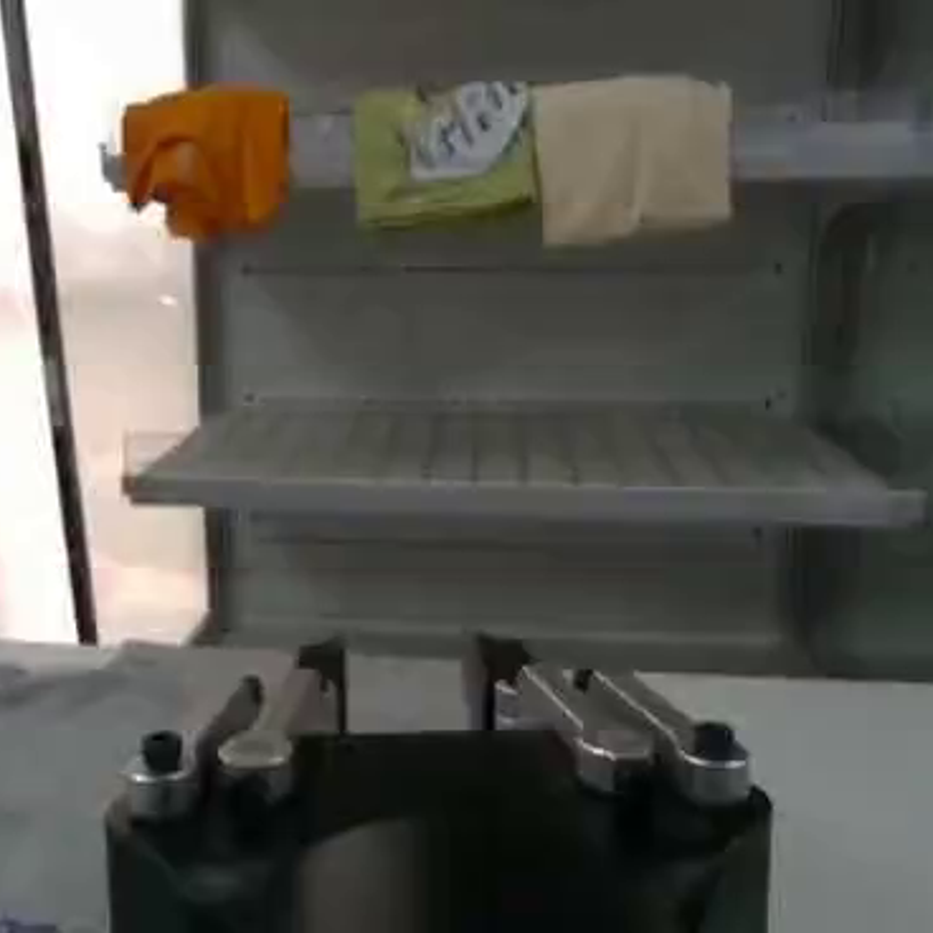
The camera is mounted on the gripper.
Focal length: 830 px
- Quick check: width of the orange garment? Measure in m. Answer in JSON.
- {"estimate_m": 0.179}
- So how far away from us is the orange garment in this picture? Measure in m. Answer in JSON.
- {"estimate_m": 0.857}
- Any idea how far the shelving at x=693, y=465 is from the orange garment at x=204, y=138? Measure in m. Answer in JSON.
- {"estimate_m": 0.663}
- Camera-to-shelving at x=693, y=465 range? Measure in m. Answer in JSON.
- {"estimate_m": 0.985}
